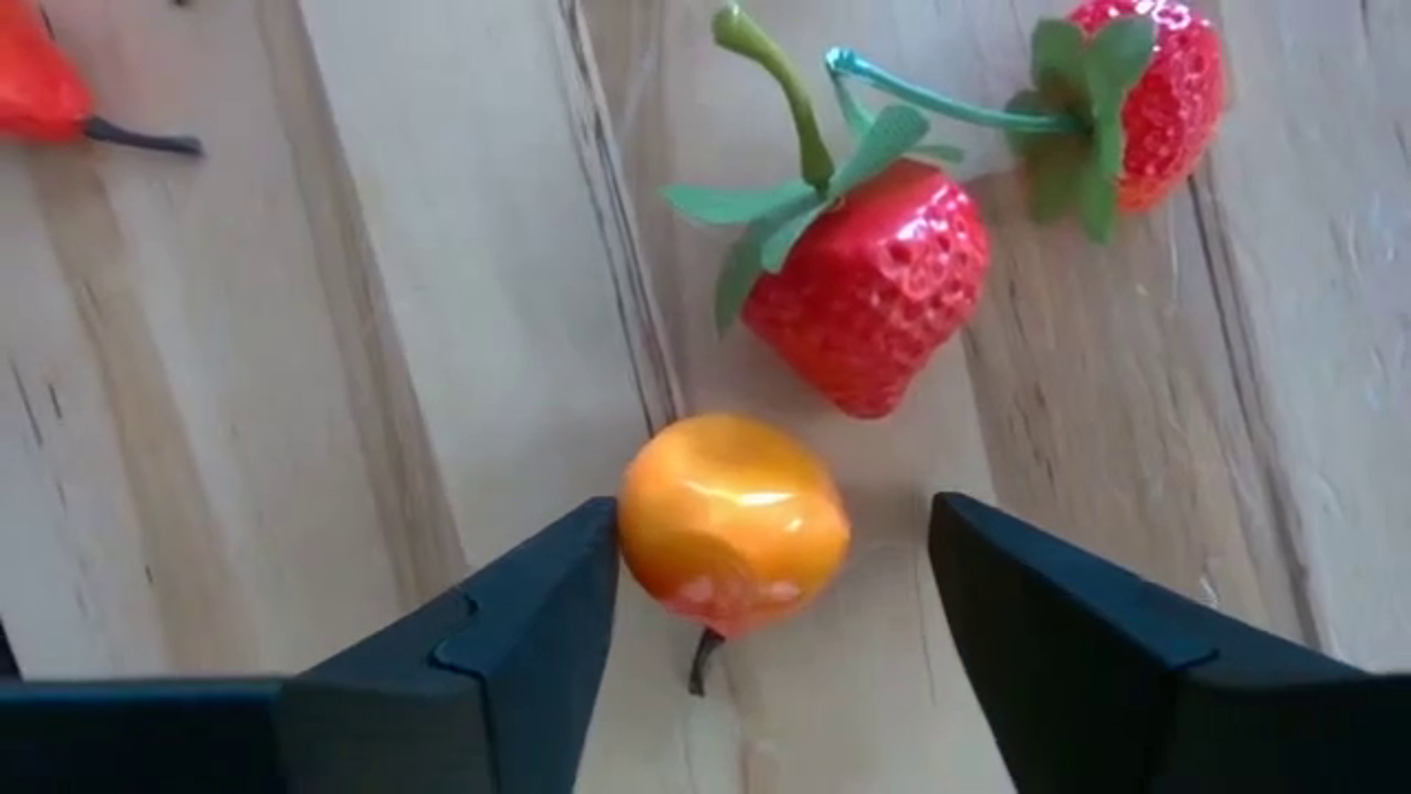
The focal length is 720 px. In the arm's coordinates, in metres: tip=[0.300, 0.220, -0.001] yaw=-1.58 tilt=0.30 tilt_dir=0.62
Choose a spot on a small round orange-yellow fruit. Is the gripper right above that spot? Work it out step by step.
Small round orange-yellow fruit: at (733, 519)
Going straight down, the gripper lands at: (788, 518)
Error right in the image ≈ -0.004 m
Error up in the image ≈ 0.006 m
Image right, in the arm's axes = (cos(yaw), sin(yaw)) = (cos(-1.58), sin(-1.58)) = (-0.009, -1.000)
Image up, in the arm's axes = (-sin(yaw), cos(yaw)) = (1.000, -0.009)
Move = error right × image right + error up × image up = -0.004 × (-0.009, -1.000) + 0.006 × (1.000, -0.009) = (0.006, 0.004) m
Target = tip + move = (0.300, 0.220) + (0.006, 0.004) = (0.306, 0.224) m
Length of the move = √(0.006² + 0.004²) = 0.007 m
Lined up (within 0.02 m)? 0.007 < 0.02, so yes
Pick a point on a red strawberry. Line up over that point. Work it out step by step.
Red strawberry: at (869, 298)
Going straight down, the gripper lands at: (788, 518)
Error right in the image ≈ 0.011 m
Error up in the image ≈ 0.032 m
Image right, in the arm's axes = (cos(yaw), sin(yaw)) = (cos(-1.58), sin(-1.58)) = (-0.009, -1.000)
Image up, in the arm's axes = (-sin(yaw), cos(yaw)) = (1.000, -0.009)
Move = error right × image right + error up × image up = 0.011 × (-0.009, -1.000) + 0.032 × (1.000, -0.009) = (0.032, -0.011) m
Target = tip + move = (0.300, 0.220) + (0.032, -0.011) = (0.332, 0.209) m
Length of the move = √(0.032² + (-0.011)²) = 0.034 m
Lined up before the move (within 0.02 m)? 0.034 ≥ 0.02, so no
